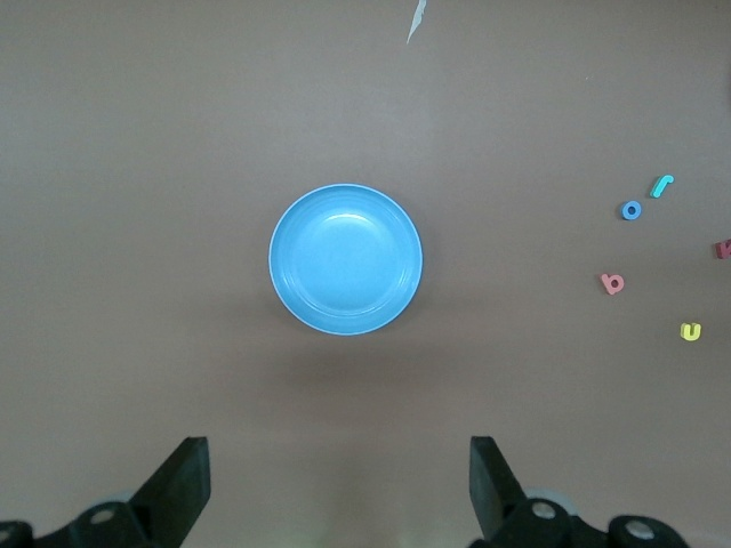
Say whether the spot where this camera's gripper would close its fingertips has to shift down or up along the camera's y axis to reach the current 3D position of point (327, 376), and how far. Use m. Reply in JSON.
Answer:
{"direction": "down", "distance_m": 0.074}

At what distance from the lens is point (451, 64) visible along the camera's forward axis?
553mm

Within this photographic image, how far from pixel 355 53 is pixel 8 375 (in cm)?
64.4

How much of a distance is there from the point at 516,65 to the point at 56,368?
0.740 metres

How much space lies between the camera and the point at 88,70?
0.545m

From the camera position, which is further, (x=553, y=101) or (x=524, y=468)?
(x=524, y=468)

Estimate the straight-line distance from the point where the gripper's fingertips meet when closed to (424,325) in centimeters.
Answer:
45.7

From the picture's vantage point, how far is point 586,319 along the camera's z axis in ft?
2.024

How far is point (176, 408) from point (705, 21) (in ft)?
2.826

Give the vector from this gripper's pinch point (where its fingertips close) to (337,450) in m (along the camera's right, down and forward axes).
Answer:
(-0.036, 0.187, 0.478)

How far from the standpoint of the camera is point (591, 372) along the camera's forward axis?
0.631 meters

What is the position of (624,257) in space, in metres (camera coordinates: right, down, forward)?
(0.350, -0.030, 0.603)

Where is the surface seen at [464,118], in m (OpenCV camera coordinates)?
(0.122, -0.206, 0.565)

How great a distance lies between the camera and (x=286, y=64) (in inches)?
21.59

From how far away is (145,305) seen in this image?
59.9 cm

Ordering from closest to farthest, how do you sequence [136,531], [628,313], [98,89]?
1. [136,531]
2. [98,89]
3. [628,313]

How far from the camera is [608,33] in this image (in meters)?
0.550

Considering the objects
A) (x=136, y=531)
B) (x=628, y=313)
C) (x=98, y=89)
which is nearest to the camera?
(x=136, y=531)

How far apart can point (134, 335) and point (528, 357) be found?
551 mm

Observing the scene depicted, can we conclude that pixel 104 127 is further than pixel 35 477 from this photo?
No

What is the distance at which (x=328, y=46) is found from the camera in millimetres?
546

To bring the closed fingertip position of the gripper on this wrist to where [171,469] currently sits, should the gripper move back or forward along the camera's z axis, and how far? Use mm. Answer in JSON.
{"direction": "back", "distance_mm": 40}

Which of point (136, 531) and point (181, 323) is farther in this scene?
point (181, 323)

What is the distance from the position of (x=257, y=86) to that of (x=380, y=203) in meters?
0.213

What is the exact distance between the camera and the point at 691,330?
62.0 centimetres

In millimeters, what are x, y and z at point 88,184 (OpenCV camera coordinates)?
(-364, -123, 569)

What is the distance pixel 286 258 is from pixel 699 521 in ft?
2.434
